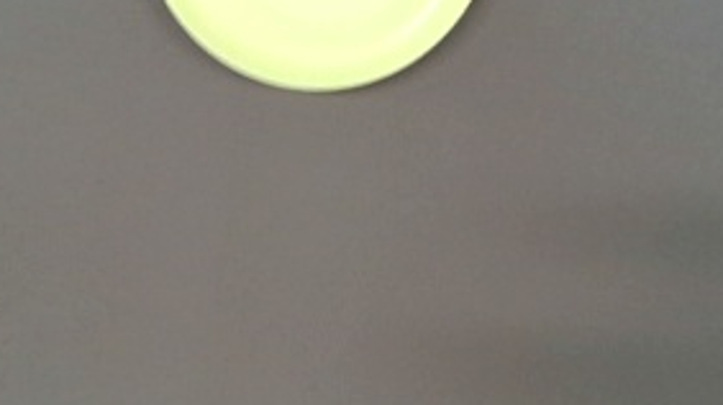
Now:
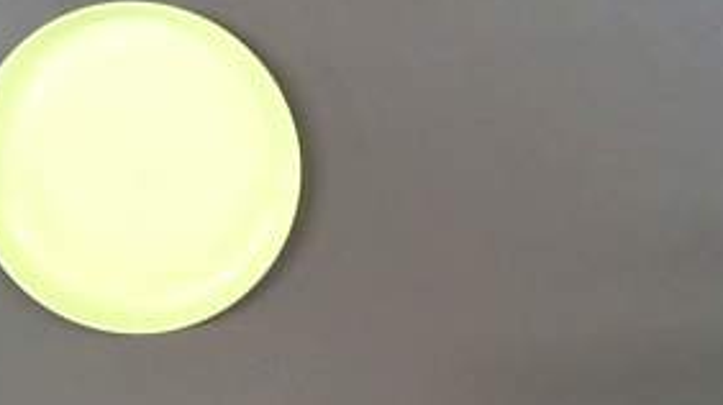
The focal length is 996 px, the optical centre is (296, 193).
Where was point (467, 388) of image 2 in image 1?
[581, 220]
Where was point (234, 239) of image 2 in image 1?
[396, 10]
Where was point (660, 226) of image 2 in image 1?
out of view
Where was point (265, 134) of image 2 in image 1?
out of view
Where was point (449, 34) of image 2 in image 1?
out of view
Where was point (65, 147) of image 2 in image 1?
out of view
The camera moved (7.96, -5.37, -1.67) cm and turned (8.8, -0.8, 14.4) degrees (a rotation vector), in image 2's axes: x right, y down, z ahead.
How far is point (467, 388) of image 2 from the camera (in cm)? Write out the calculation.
In image 1: (581, 220)
Lens distortion: small
Corrected for the turn = (581, 220) rotated by (-8.8, 0.8, -14.4) degrees = (616, 298)
Disparity in x = 616 − 467 = 149 px
Pixels from centre = 616 − 296 = 320 px
Depth = (focal length × move right − pixels from centre × move ahead) / disparity = (996 × 7.96 − 320 × (-1.67)) / 149 = (7928.16 − (-534.4)) / 149 = 8462.56 / 149 = 56.8 cm
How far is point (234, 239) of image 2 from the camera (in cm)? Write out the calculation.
In image 1: (396, 10)
Lens distortion: small
Corrected for the turn = (396, 10) rotated by (-8.8, 0.8, -14.4) degrees = (379, 143)
Disparity in x = 379 − 234 = 145 px
Pixels from centre = 379 − 296 = 83 px
Depth = (focal length × move right − pixels from centre × move ahead) / disparity = (996 × 7.96 − 83 × (-1.67)) / 145 = (7928.16 − (-138.61)) / 145 = 8066.77 / 145 = 55.6 cm
